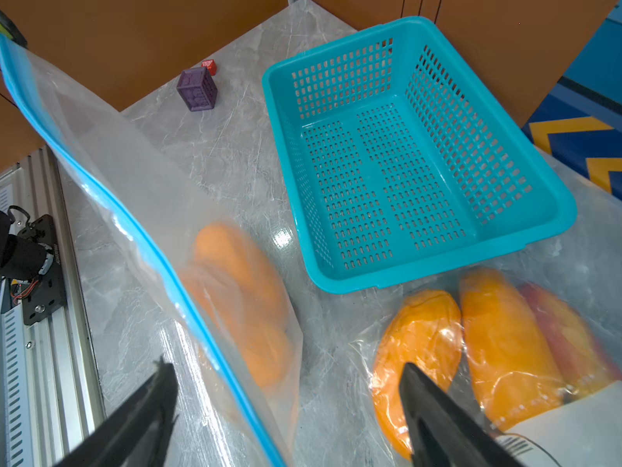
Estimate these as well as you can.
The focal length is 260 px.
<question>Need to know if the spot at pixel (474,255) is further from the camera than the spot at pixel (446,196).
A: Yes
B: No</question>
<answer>B</answer>
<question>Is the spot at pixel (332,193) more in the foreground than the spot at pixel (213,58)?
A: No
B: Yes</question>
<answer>B</answer>
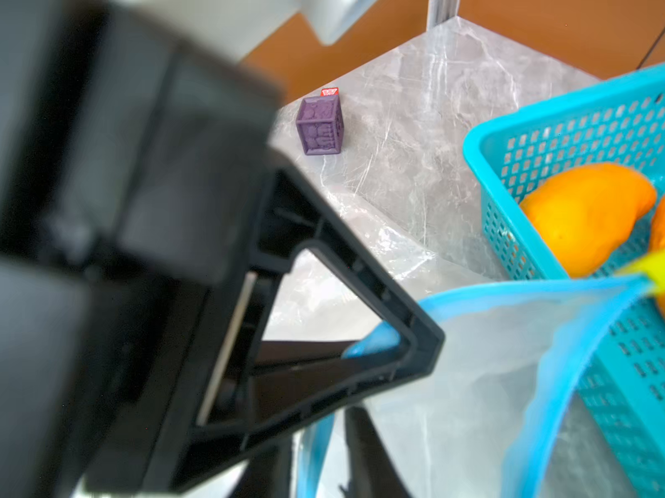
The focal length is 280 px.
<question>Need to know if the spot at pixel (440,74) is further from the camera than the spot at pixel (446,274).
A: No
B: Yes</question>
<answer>B</answer>
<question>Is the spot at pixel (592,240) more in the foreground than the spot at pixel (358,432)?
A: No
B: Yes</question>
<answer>A</answer>
